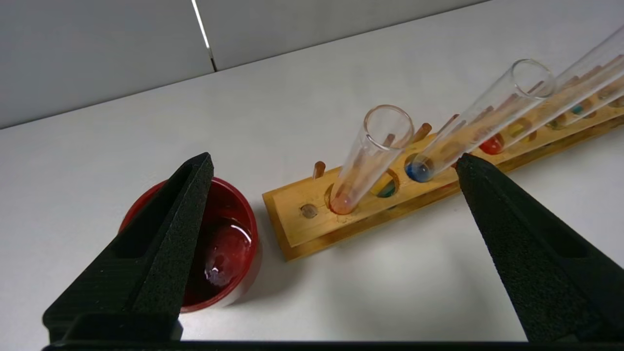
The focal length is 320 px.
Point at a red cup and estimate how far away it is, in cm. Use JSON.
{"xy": [228, 198], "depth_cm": 21.8}
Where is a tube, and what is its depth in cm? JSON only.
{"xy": [523, 87], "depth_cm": 12.4}
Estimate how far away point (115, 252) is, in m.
0.08
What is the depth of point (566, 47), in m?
0.39
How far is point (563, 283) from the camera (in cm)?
6.9
